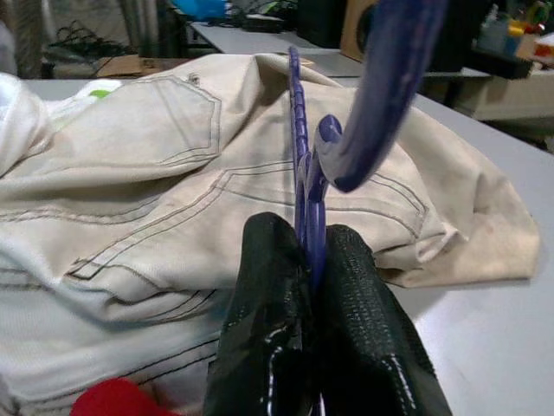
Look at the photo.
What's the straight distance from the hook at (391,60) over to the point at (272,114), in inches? The distance is about 9.3 inches.
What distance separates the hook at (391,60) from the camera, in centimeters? Close to 4.5 centimeters.
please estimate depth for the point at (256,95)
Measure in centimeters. The depth is 28.7 centimeters.
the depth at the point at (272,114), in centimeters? The point at (272,114) sits about 27.5 centimeters away.
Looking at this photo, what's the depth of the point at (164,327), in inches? About 5.9 inches.
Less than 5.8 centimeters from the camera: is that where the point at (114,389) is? No.
